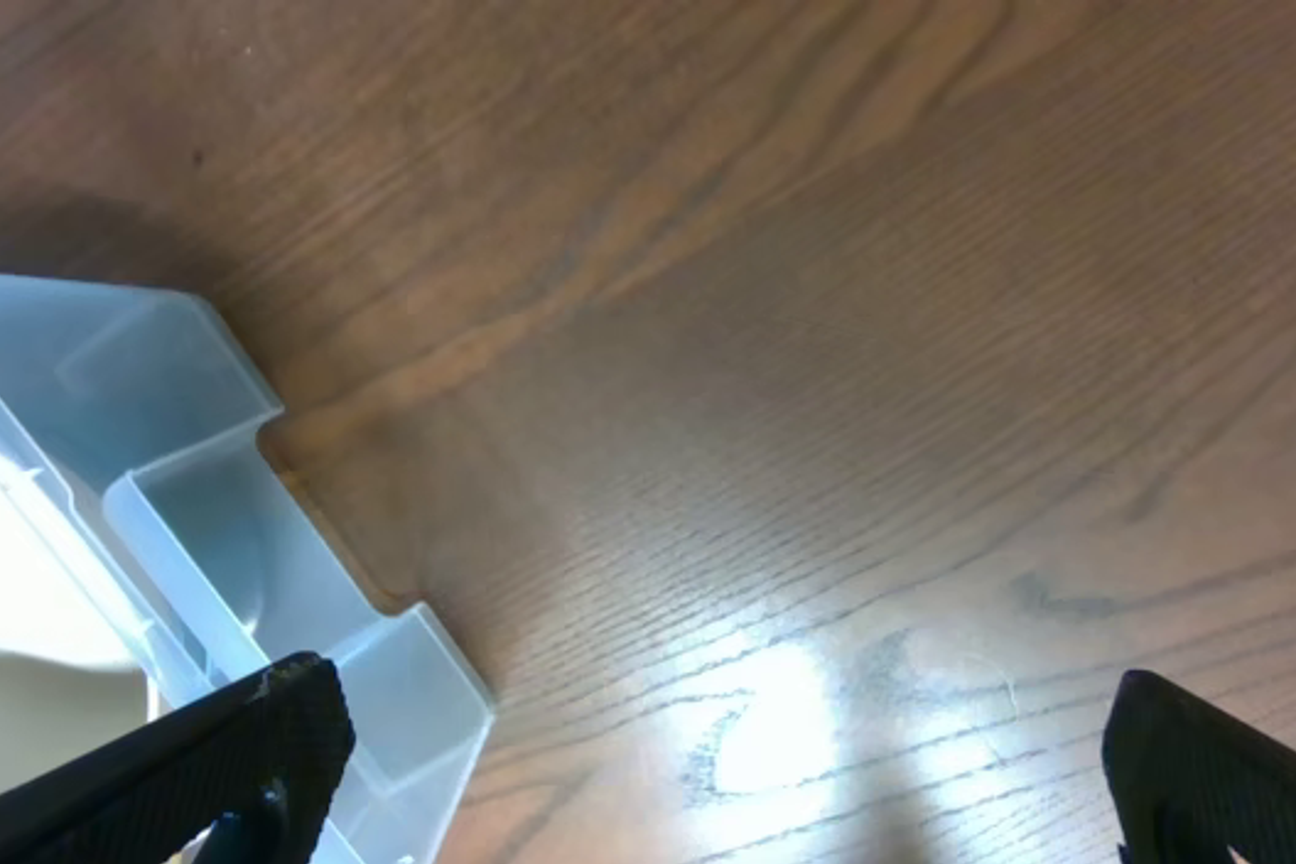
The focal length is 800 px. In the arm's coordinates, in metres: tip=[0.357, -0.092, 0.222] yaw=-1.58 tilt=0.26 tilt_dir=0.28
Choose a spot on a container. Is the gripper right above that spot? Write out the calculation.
Container: pixel (109, 403)
Spot straight below the gripper: (760, 420)
Offset right in the image ≈ -0.224 m
Offset up in the image ≈ 0.013 m
Image right, in the arm's axes = (cos(yaw), sin(yaw)) = (cos(-1.58), sin(-1.58)) = (-0.009, -1.000)
Image up, in the arm's axes = (-sin(yaw), cos(yaw)) = (1.000, -0.009)
Move = offset right × image right + offset up × image up = -0.224 × (-0.009, -1.000) + 0.013 × (1.000, -0.009) = (0.015, 0.224) m
Target = tip + move = (0.357, -0.092) + (0.015, 0.224) = (0.372, 0.132) m
Distance to move = √(0.015² + 0.224²) = 0.225 m
Lined up (within 0.02 m)? 0.225 ≥ 0.02, so no
